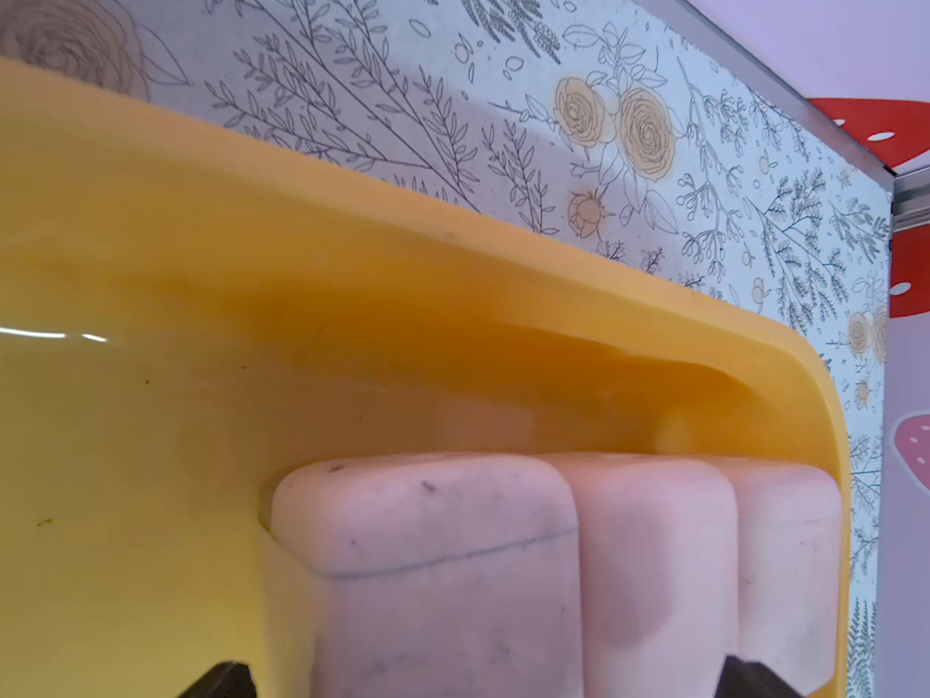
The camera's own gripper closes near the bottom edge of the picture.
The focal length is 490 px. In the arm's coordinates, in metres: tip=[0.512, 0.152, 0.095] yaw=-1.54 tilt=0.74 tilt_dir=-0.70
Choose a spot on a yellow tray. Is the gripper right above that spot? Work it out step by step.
Yellow tray: pixel (20, 480)
Spot straight below the gripper: (485, 697)
Error right in the image ≈ -0.085 m
Error up in the image ≈ 0.038 m
Image right, in the arm's axes = (cos(yaw), sin(yaw)) = (cos(-1.54), sin(-1.54)) = (0.031, -1.000)
Image up, in the arm's axes = (-sin(yaw), cos(yaw)) = (1.000, 0.031)
Move = error right × image right + error up × image up = -0.085 × (0.031, -1.000) + 0.038 × (1.000, 0.031) = (0.035, 0.086) m
Goal = tip + move = (0.512, 0.152) + (0.035, 0.086) = (0.547, 0.238) m
Length of the move = √(0.035² + 0.086²) = 0.093 m
Lined up (within 0.02 m)? 0.093 ≥ 0.02, so no
